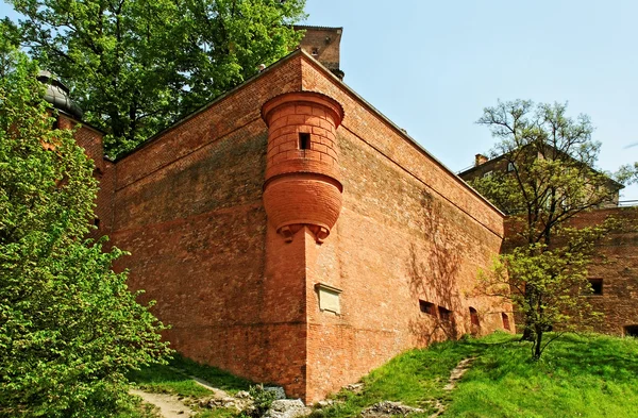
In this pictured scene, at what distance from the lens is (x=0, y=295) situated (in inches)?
373

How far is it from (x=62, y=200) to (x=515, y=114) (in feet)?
53.0

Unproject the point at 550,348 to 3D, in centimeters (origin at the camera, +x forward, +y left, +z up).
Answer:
(1653, -639, -385)

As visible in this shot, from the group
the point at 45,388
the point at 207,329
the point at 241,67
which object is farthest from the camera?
the point at 241,67

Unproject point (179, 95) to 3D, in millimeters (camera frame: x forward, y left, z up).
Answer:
(25812, 6036, 4911)

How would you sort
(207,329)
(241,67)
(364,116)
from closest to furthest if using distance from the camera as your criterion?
(207,329) → (364,116) → (241,67)

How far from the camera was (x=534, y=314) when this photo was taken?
1555cm

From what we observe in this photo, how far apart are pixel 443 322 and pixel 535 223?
5.57 m

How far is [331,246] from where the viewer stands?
14.1 m

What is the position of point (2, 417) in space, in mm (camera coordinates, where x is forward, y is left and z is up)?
(9359, 4951, -3262)

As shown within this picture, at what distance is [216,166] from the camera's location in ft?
53.7

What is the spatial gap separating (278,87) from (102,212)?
7.95 metres

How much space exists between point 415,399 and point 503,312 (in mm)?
10570

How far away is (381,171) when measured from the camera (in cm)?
1728

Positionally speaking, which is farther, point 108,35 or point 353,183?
point 108,35

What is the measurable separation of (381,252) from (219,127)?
5.71 metres

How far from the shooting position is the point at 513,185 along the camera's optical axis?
21.8 m

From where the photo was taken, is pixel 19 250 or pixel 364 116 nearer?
pixel 19 250

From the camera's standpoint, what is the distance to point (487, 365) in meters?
14.7

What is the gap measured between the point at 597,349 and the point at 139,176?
14.7 metres

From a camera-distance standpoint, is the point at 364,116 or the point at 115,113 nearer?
the point at 364,116

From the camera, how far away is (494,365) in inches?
576

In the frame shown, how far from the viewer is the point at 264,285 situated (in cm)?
1360
